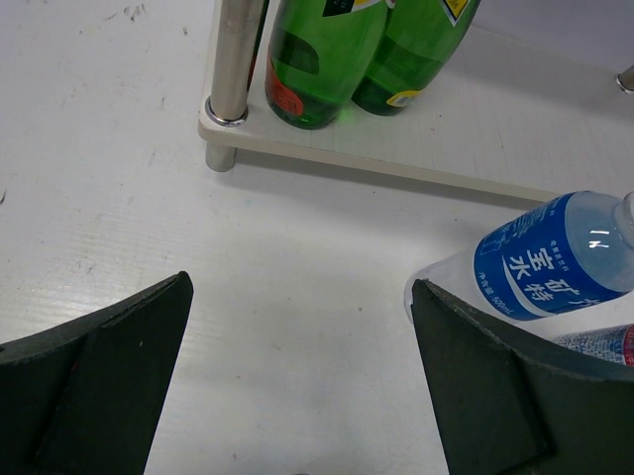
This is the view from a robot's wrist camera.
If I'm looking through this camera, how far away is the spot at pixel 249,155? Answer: 0.347 m
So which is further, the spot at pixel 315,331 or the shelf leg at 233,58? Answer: the spot at pixel 315,331
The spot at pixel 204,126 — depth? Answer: 0.270 m
